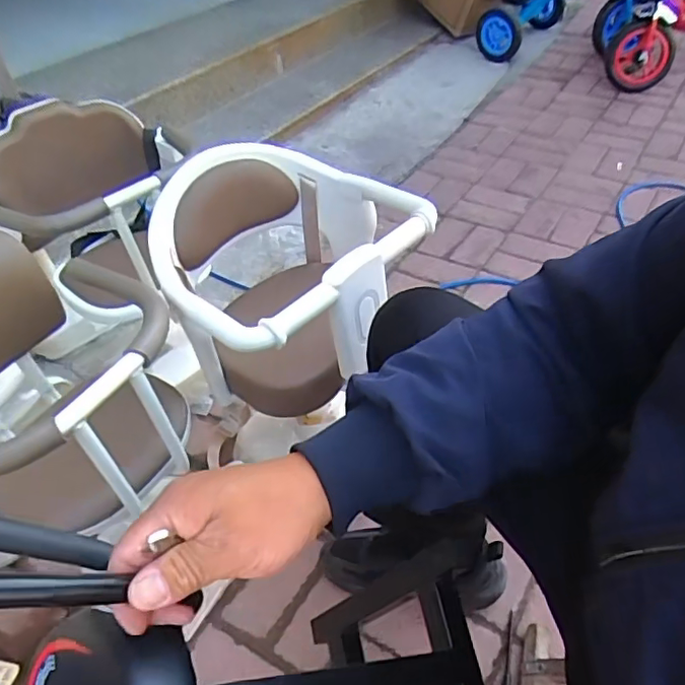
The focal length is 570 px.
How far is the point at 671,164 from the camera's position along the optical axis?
1.698 meters

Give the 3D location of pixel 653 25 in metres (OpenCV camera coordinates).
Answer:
(1.076, -1.092, 1.972)

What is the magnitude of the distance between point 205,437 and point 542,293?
0.856m

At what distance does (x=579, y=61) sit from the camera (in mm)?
2207

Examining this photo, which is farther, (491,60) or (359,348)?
(491,60)

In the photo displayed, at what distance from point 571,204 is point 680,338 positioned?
142.1 cm

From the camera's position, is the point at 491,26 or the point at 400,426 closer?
the point at 400,426

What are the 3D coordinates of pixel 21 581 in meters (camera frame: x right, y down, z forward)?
(-0.153, 0.115, 0.280)

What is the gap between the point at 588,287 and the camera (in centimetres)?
35.8

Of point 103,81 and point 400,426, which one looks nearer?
point 400,426

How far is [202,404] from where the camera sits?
1145 millimetres

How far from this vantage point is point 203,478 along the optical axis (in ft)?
1.087

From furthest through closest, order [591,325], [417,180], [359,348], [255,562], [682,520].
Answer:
[417,180] > [359,348] > [591,325] > [255,562] > [682,520]

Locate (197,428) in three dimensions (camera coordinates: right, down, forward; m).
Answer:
(-0.275, 0.167, 1.108)

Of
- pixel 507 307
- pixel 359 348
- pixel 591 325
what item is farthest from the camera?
pixel 359 348

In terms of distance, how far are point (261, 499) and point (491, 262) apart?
1244 mm

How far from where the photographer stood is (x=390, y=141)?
196.4cm

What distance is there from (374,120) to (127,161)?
1211 mm

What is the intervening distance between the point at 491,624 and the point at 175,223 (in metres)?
0.721

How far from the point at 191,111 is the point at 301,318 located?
148.7 centimetres

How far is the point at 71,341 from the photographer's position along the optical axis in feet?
4.198

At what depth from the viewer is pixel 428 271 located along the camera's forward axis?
1423mm

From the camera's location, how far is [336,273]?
0.664m
